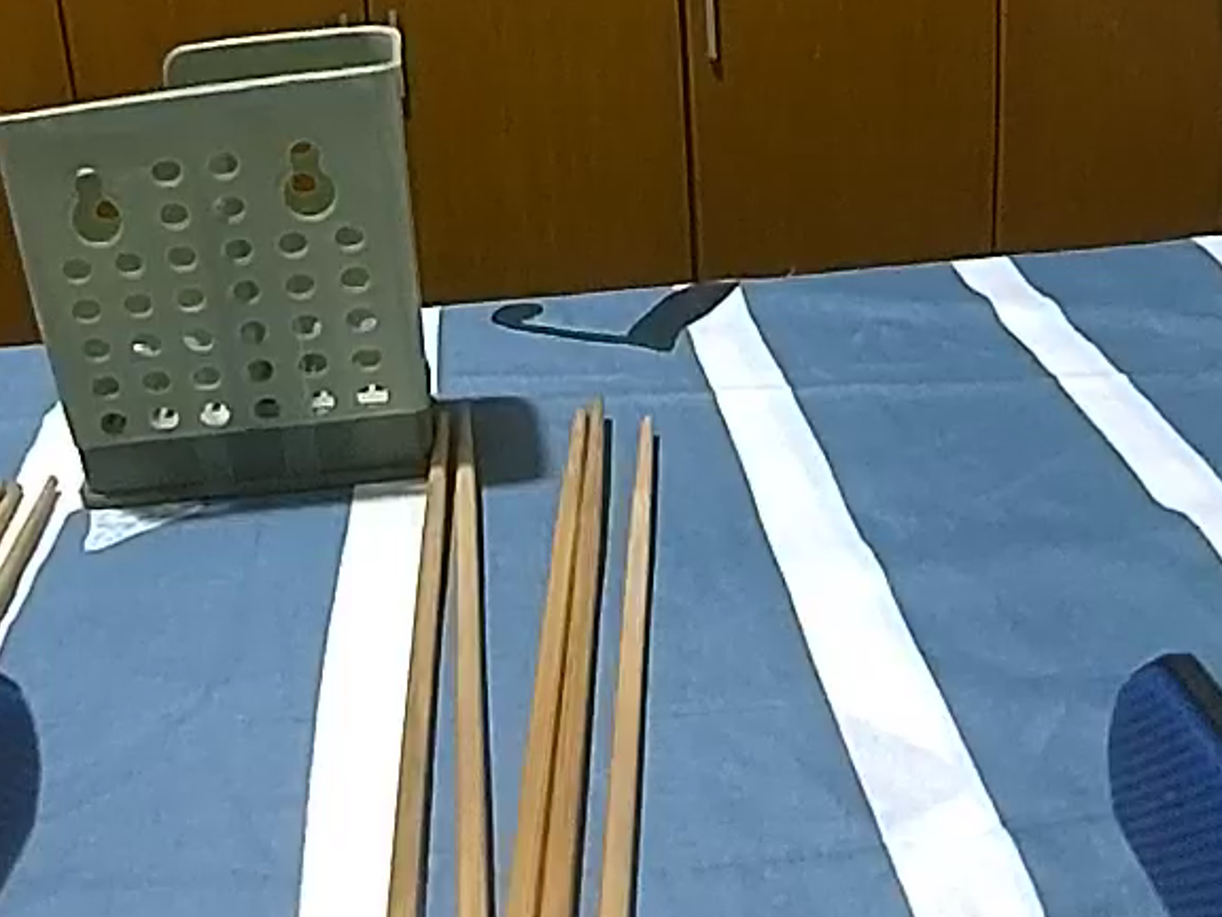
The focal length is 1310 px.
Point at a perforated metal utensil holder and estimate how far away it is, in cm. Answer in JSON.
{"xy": [215, 230], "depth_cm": 40.3}
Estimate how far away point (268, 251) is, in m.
0.409
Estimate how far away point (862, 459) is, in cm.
43.8
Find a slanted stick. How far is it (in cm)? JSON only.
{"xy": [590, 538], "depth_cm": 39.7}
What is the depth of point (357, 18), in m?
1.535
